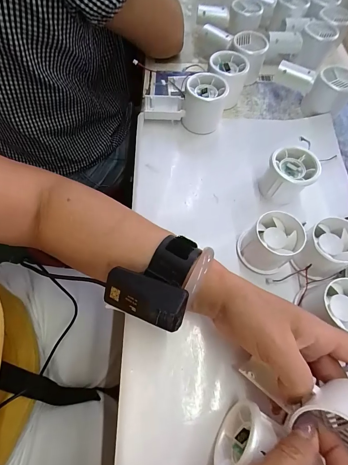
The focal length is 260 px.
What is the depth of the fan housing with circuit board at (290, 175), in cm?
32.6
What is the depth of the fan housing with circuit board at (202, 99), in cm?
37.5
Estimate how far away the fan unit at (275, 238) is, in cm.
28.7
